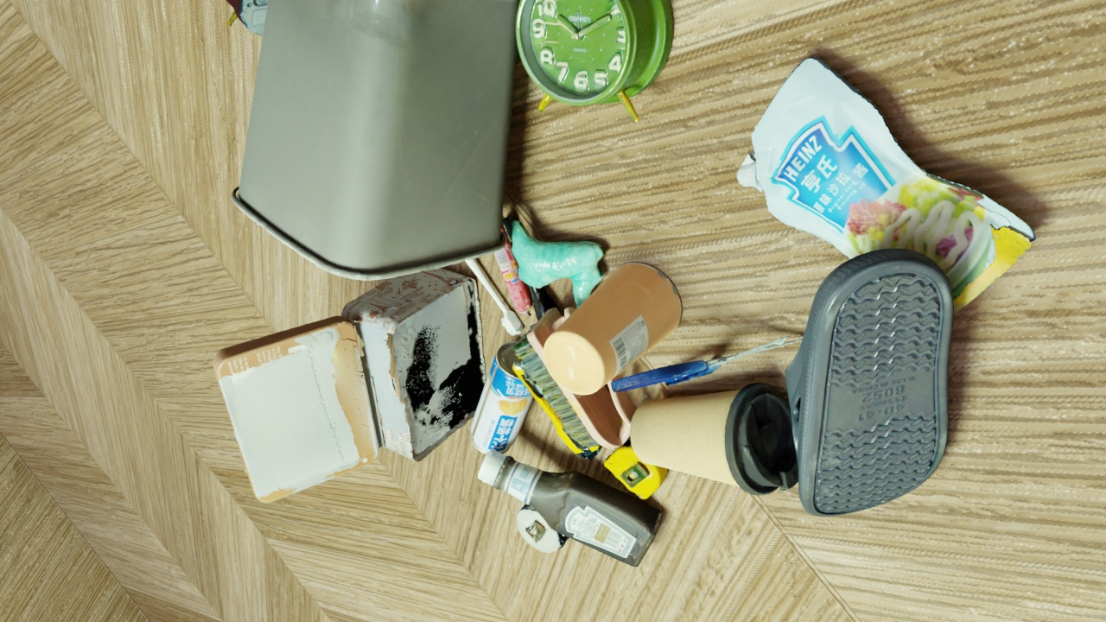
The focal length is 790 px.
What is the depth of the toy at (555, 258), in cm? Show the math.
Opposite edges: (511, 251), (601, 277)
Physical span parallel to the image plane ≈ 8.7 cm
Span in pixels = √((601 − 511)² + (277 − 251)²) = 94 px
Distance from the camera = focal length × physical span / span in pixels = 790 × 8.7 / 94 = 73.1 cm
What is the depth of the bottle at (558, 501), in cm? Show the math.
Opposite edges: (477, 477), (659, 524)
Physical span parallel to the image plane ≈ 20.0 cm
Span in pixels = √((659 − 477)² + (524 − 477)²) = 188 px
Distance from the camera = focal length × physical span / span in pixels = 790 × 20.0 / 188 = 84.0 cm
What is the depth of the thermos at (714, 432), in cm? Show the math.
Opposite edges: (630, 439), (792, 439)
Physical span parallel to the image plane ≈ 14.2 cm
Span in pixels = 792 − 630 = 162 px
Distance from the camera = focal length × physical span / span in pixels = 790 × 14.2 / 162 = 69.2 cm
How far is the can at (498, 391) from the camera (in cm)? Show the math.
Opposite edges: (516, 342), (480, 451)
Physical span parallel to the image plane ≈ 12.4 cm
Span in pixels = √((516 − 480)² + (451 − 342)²) = 115 px
Distance from the camera = focal length × physical span / span in pixels = 790 × 12.4 / 115 = 85.2 cm
